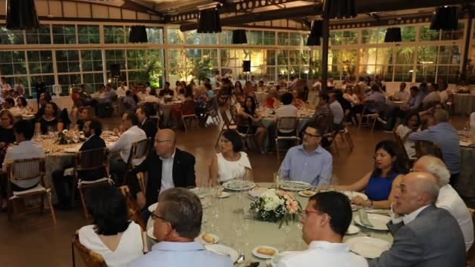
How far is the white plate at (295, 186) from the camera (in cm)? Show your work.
Opposite edges: (278, 185), (313, 188)
Physical size ≈ 29.4 cm
Size in pixels = √((313 - 278)² + (188 - 185)²) = 35 px
Focal length ≈ 450 px
Distance = focal length × physical size / size in pixels = 450 × 29.4 / 35 = 378.0 cm
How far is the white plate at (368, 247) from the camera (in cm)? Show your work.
Opposite edges: (346, 241), (389, 248)
Physical size ≈ 25.3 cm
Size in pixels = √((389 - 346)² + (248 - 241)²) = 44 px
Distance = focal length × physical size / size in pixels = 450 × 25.3 / 44 = 258.8 cm
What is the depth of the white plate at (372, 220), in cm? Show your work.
Opposite edges: (353, 217), (387, 224)
Physical size ≈ 23.8 cm
Size in pixels = √((387 - 353)² + (224 - 217)²) = 35 px
Distance = focal length × physical size / size in pixels = 450 × 23.8 / 35 = 306.0 cm
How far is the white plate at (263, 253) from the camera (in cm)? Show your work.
Opposite edges: (251, 252), (278, 253)
Physical size ≈ 15.4 cm
Size in pixels = √((278 - 251)² + (253 - 252)²) = 27 px
Distance = focal length × physical size / size in pixels = 450 × 15.4 / 27 = 256.7 cm
